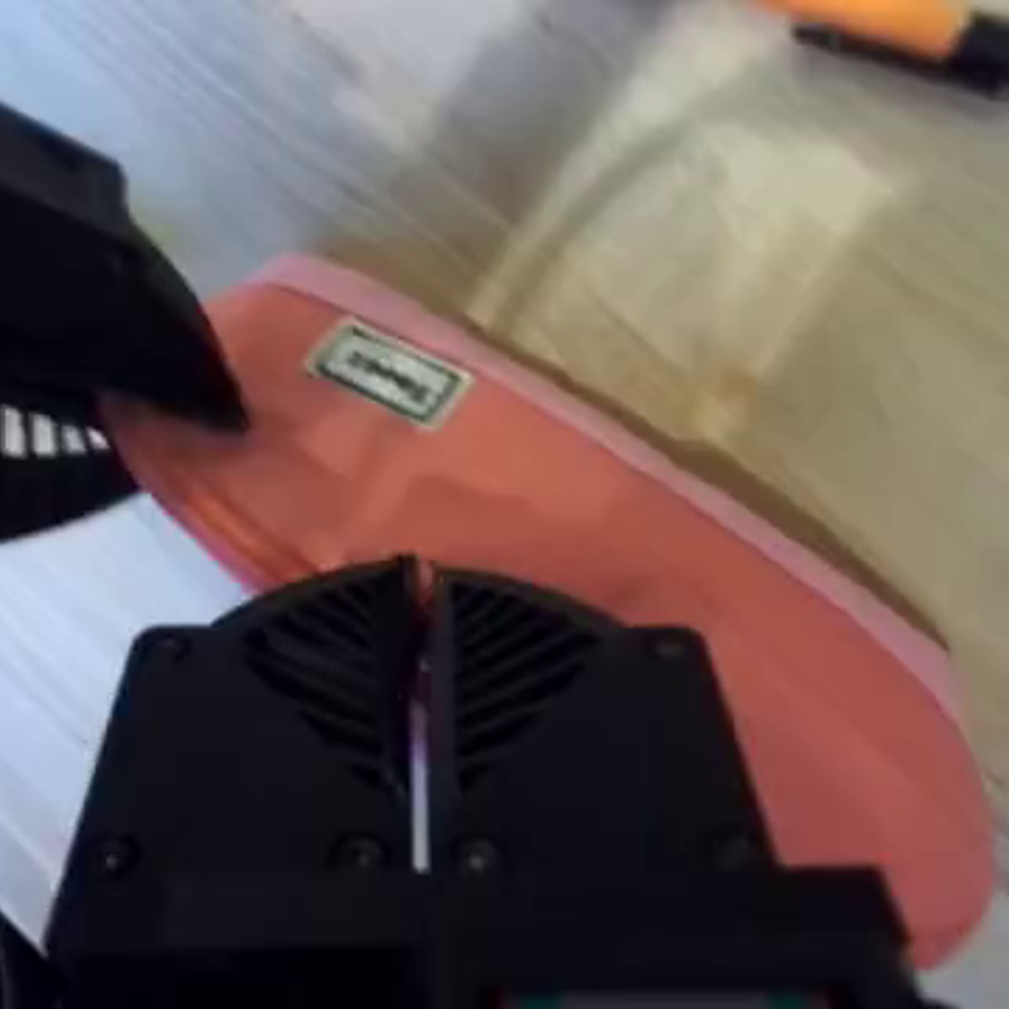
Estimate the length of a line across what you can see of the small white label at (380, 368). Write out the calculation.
True size ≈ 3.6 cm
Edge pixels: (326, 343), (455, 404)
Size in the image = sqrt((455 - 326)^2 + (404 - 343)^2) = 143 px
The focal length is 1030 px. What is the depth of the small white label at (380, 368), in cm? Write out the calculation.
Depth = focal length * true size / size in the image = 1030 * 3.6 / 143 = 25.9 cm
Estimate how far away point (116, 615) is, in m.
0.357
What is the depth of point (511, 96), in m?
0.255
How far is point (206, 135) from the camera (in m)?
0.289
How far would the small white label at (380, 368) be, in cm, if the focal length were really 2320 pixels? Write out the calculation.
Depth = focal length * true size / size in the image = 2320 * 3.6 / 143 = 58.4 cm
